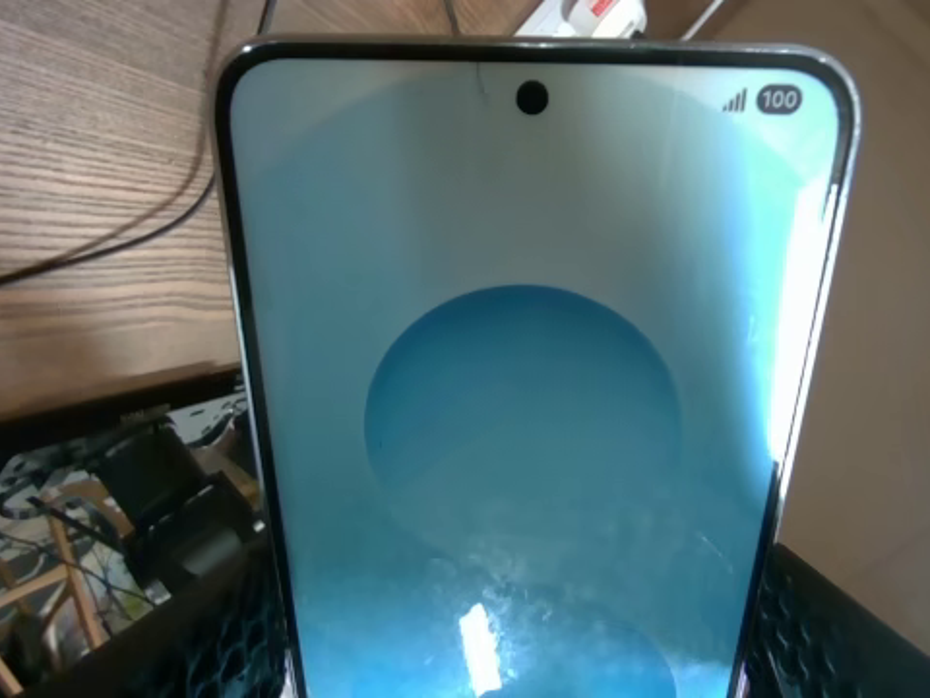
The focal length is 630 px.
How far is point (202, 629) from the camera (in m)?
0.074
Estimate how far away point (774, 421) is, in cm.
8.0
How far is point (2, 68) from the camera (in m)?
0.230
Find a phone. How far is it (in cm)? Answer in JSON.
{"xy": [535, 216], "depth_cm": 7.3}
